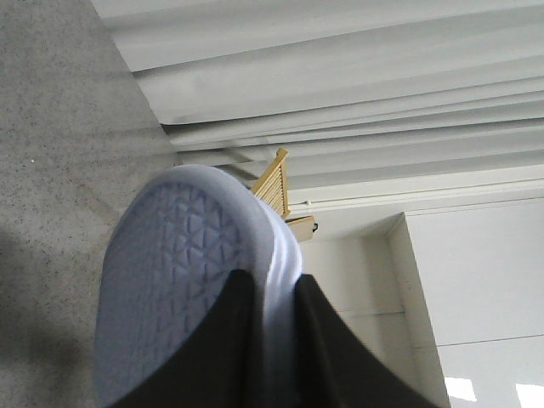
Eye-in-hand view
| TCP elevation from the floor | 23.8 centimetres |
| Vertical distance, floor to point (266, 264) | 23.9 centimetres |
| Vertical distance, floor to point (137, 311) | 18.6 centimetres |
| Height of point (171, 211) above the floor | 20.3 centimetres |
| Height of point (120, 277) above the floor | 17.4 centimetres |
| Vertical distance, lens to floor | 24.3 centimetres |
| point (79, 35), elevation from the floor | 0.0 centimetres |
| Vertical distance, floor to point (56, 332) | 0.0 centimetres |
